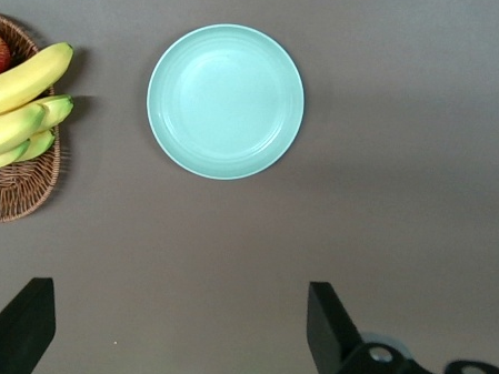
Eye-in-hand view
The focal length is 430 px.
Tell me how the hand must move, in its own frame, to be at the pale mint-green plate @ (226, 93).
right: 1.3 in, up: 3.6 in and forward: 16.2 in
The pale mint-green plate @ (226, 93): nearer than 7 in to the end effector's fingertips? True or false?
false
